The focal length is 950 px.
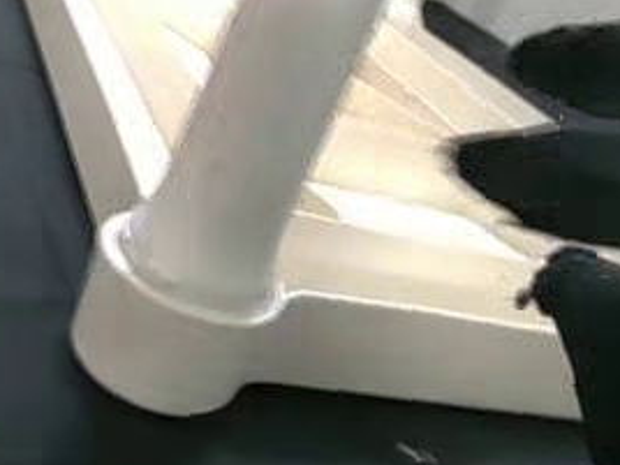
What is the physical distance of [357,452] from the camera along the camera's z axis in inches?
11.36

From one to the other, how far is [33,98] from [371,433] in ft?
0.748

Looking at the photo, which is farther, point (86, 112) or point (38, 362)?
point (86, 112)

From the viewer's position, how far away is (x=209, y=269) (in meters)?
0.248

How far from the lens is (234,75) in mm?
237

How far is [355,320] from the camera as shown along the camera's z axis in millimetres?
289

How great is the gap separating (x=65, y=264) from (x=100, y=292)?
0.056m

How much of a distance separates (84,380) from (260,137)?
87mm

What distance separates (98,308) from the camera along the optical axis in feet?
0.858

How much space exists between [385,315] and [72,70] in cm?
20.2

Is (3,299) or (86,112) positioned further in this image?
(86,112)

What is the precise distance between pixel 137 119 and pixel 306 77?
0.147 metres

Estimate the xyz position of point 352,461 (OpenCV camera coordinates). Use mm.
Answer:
(12, 67, 284)

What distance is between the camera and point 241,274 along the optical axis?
0.825ft

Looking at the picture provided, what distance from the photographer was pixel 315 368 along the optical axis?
29.7 centimetres

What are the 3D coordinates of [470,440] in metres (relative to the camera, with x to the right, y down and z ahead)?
(0.052, 0.068, 0.323)

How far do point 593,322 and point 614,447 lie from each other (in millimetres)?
12

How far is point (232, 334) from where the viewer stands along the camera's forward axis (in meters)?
0.254

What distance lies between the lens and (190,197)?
0.248 meters

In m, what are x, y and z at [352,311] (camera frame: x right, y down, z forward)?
(0.012, 0.024, 0.287)
